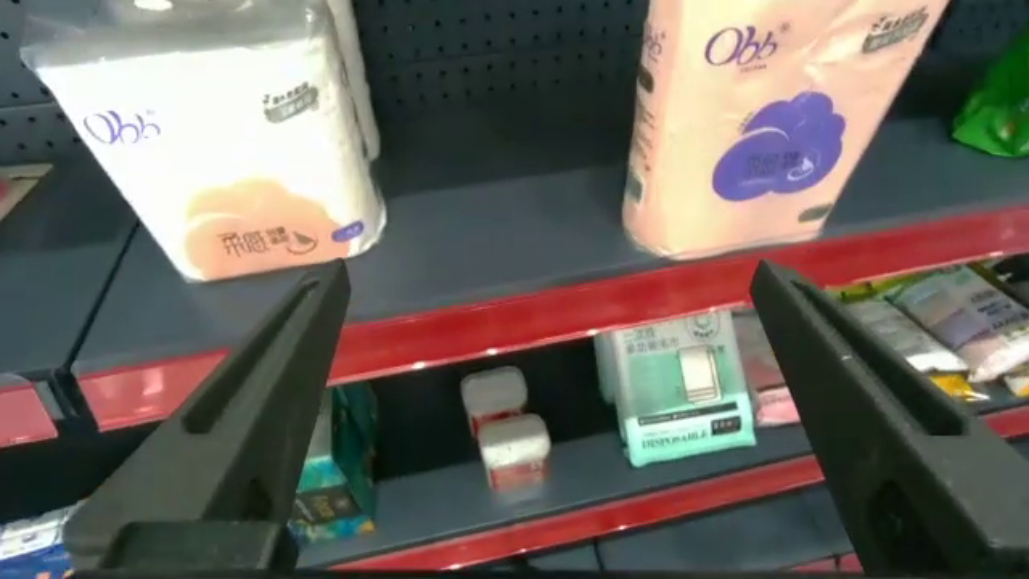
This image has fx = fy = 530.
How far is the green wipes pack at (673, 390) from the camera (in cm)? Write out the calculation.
True size ≈ 17.9 cm
Opposite edges: (614, 402), (743, 376)
Apparent size = √((743 − 614)² + (402 − 376)²) = 132 px
Distance from the camera = focal length × true size / apparent size = 530 × 17.9 / 132 = 71.9 cm
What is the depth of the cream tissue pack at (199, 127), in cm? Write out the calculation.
True size ≈ 15.7 cm
Opposite edges: (88, 146), (353, 101)
Apparent size = √((353 − 88)² + (146 − 101)²) = 269 px
Distance from the camera = focal length × true size / apparent size = 530 × 15.7 / 269 = 30.9 cm
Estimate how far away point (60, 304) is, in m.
0.373
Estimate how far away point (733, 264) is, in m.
0.384
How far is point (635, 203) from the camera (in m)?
0.387
